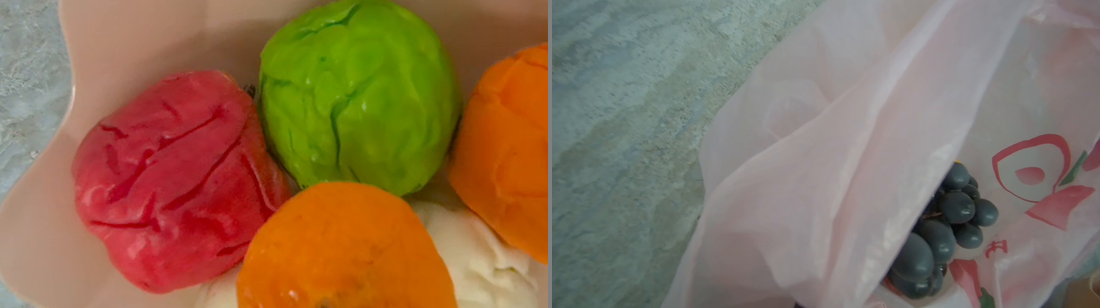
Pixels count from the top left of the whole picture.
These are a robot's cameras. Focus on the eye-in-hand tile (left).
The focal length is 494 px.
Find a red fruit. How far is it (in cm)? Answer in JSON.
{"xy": [174, 183], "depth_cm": 15.4}
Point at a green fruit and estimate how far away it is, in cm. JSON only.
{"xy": [357, 91], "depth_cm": 14.8}
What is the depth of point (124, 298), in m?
0.196
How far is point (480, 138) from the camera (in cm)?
14.9
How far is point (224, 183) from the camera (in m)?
0.156
